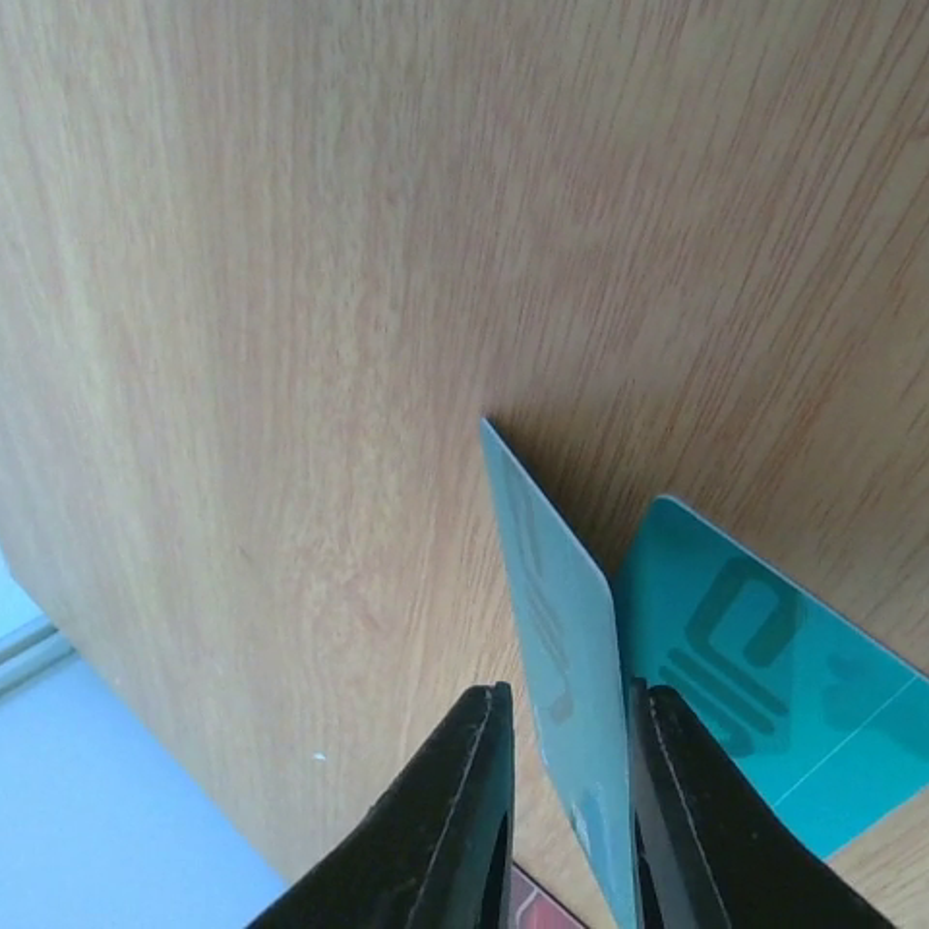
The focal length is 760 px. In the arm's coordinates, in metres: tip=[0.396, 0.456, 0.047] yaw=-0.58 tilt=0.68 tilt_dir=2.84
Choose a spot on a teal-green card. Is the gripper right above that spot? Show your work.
Teal-green card: pixel (837, 730)
Going straight down, the gripper lands at: (699, 587)
Error right in the image ~ 0.025 m
Error up in the image ~ -0.016 m
Image right, in the arm's axes = (cos(yaw), sin(yaw)) = (cos(-0.58), sin(-0.58)) = (0.836, -0.548)
Image up, in the arm's axes = (-sin(yaw), cos(yaw)) = (0.548, 0.836)
Move = error right * image right + error up * image up = 0.025 * (0.836, -0.548) + (-0.016) * (0.548, 0.836) = (0.012, -0.027) m
New position = tip + move = (0.396, 0.456) + (0.012, -0.027) = (0.408, 0.429) m
Length of the move = sqrt(0.012**2 + (-0.027)**2) = 0.030 m
Lined up (within 0.02 m)? 0.030 >= 0.02, so no
